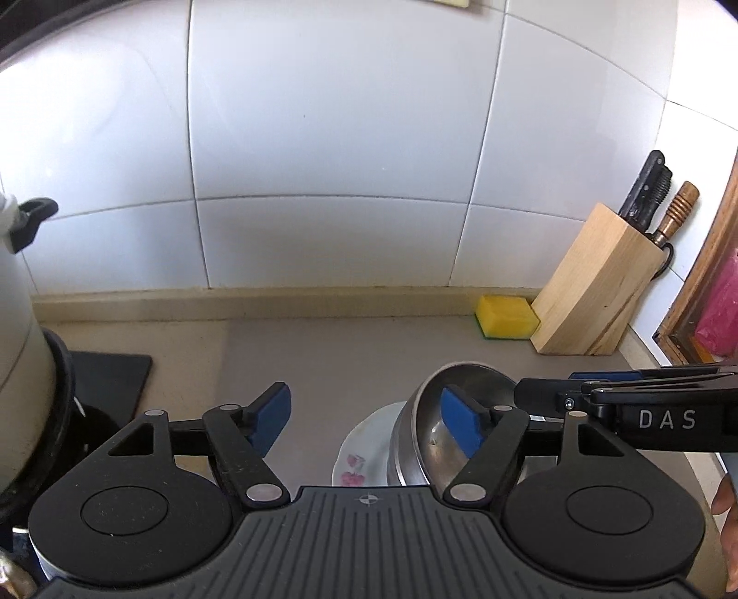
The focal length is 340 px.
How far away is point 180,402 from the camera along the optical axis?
0.332 metres

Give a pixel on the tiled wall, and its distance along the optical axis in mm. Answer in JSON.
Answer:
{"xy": [322, 138], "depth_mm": 333}

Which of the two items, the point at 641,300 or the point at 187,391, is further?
the point at 641,300

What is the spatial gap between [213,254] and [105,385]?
218 millimetres

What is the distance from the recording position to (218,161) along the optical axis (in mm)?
328

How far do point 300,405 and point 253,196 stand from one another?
0.783ft

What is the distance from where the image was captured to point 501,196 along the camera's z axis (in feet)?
1.317

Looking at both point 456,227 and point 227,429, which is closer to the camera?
point 227,429

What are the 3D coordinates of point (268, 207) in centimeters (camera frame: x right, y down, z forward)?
(-11.8, -12.3, 37.4)

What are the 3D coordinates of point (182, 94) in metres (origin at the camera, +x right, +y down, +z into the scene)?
(-0.199, -0.232, 0.271)

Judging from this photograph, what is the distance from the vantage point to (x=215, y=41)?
241 millimetres

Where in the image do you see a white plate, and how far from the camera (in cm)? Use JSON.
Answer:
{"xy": [364, 443], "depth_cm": 29.9}

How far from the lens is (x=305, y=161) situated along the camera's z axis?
0.347 m

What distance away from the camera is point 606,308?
388 millimetres

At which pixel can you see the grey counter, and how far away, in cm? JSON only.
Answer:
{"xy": [369, 364], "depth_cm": 40.6}

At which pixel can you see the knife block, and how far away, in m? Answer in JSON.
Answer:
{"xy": [594, 285], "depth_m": 0.363}

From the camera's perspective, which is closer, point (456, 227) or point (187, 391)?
point (187, 391)

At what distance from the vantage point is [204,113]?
290 millimetres

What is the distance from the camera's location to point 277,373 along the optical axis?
0.382 metres

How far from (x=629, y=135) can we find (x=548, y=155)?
0.159m

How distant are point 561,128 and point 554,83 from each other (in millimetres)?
62
